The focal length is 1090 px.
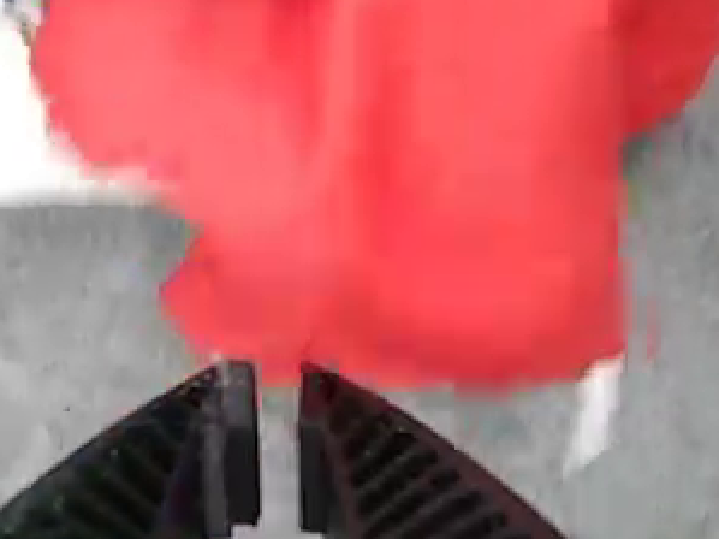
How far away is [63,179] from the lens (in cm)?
22.6

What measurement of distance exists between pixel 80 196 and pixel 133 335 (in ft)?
0.11

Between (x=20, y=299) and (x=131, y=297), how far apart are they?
2.4 centimetres

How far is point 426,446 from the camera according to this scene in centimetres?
11.4

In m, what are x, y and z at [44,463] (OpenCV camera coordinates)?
(-0.073, 0.044, 0.252)

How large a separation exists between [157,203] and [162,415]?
0.392 feet

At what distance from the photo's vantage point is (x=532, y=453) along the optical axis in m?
0.26

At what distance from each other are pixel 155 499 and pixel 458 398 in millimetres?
149

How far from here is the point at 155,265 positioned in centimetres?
23.9

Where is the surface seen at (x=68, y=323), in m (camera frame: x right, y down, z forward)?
(-0.065, 0.012, 0.242)

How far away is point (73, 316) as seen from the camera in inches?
9.52

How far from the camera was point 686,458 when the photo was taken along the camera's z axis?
25.9 centimetres

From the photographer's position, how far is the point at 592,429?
0.26 m

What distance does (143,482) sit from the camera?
0.365 feet

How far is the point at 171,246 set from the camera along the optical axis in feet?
0.78

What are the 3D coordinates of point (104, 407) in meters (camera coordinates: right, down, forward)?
(-0.058, 0.031, 0.249)
